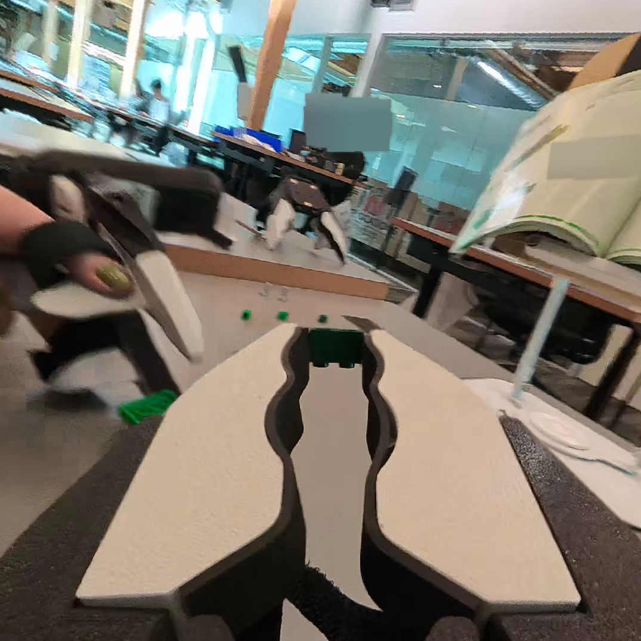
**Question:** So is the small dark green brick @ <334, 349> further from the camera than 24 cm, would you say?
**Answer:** no

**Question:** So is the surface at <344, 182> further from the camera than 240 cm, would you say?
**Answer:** yes

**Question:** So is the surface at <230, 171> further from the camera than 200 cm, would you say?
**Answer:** yes

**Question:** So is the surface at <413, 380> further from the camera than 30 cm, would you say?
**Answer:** no

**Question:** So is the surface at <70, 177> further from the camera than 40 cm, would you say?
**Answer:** no

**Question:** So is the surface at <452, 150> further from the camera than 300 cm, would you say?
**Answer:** yes

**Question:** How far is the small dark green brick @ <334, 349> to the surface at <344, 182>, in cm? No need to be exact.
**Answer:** 346 cm

